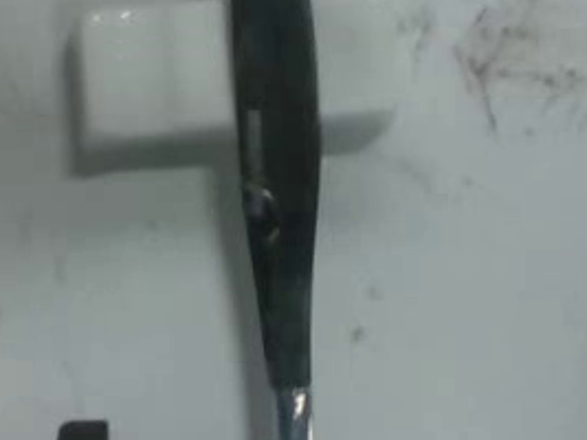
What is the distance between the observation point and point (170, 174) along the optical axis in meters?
0.322

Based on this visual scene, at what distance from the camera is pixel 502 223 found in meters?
0.330

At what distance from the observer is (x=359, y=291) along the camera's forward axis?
32.5 centimetres

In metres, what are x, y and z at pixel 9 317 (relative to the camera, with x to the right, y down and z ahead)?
(-0.068, 0.024, 0.314)

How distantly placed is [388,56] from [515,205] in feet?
0.165

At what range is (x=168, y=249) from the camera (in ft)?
1.050

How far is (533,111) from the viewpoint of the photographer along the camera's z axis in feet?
1.092

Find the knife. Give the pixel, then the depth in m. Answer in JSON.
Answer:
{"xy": [271, 218], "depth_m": 0.307}

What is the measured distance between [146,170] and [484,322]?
3.53 inches

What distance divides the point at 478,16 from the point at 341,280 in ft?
0.241

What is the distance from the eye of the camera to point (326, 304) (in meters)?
0.323

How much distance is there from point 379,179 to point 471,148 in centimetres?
2.4

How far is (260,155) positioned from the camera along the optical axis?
30.6 cm

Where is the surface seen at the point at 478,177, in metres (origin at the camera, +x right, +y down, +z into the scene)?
(0.045, -0.010, 0.330)

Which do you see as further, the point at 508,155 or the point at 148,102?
the point at 508,155

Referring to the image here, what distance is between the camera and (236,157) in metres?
0.324
